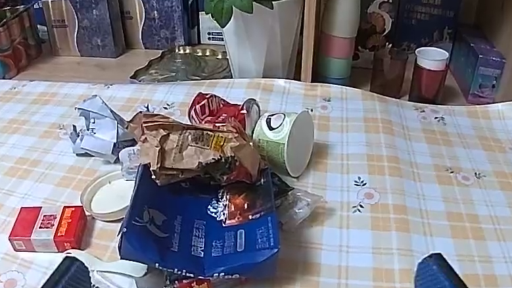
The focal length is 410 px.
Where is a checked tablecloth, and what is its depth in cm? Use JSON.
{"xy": [418, 239], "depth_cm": 43.7}
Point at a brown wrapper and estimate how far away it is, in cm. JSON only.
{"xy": [194, 147], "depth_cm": 38.5}
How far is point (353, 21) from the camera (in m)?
0.69
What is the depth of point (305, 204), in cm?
45.0
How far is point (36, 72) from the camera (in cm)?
91.0
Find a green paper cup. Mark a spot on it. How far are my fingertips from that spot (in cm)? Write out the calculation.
Where the fingertips would meet: pixel (258, 260), depth ~ 12.9 cm
Green paper cup: pixel (286, 141), depth ~ 48.8 cm
Forward = object depth - fingertip depth = 48.8 - 12.9 = 35.9 cm
Right of the fingertips ~ 3.6 cm
Down from the fingertips ~ -4.5 cm
Straight-line distance = sqrt(forward**2 + right**2 + down**2) = sqrt(35.9**2 + 3.6**2 + (-4.5)**2) = 36.4 cm
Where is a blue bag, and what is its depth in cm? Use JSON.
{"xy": [198, 236], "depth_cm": 37.7}
